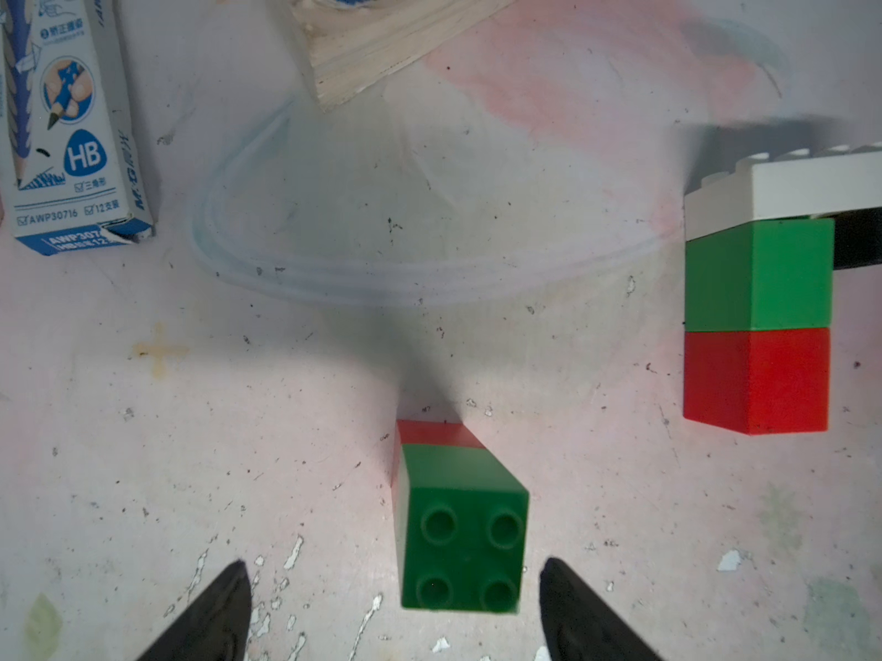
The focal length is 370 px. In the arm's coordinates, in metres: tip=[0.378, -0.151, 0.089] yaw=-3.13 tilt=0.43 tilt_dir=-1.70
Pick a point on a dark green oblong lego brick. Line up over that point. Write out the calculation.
Dark green oblong lego brick: at (762, 265)
Where the gripper would land: (395, 564)
Gap right in the image ≈ 0.144 m
Gap up in the image ≈ 0.080 m
Image right, in the arm's axes = (cos(yaw), sin(yaw)) = (cos(-3.13), sin(-3.13)) = (-1.000, -0.012)
Image up, in the arm's axes = (-sin(yaw), cos(yaw)) = (0.012, -1.000)
Move = gap right × image right + gap up × image up = 0.144 × (-1.000, -0.012) + 0.080 × (0.012, -1.000) = (-0.143, -0.082) m
New position = tip + move = (0.378, -0.151) + (-0.143, -0.082) = (0.235, -0.233) m
Length of the move = √((-0.143)² + (-0.082)²) = 0.165 m
Lined up before moving (within 0.02 m)? 0.165 ≥ 0.02, so no
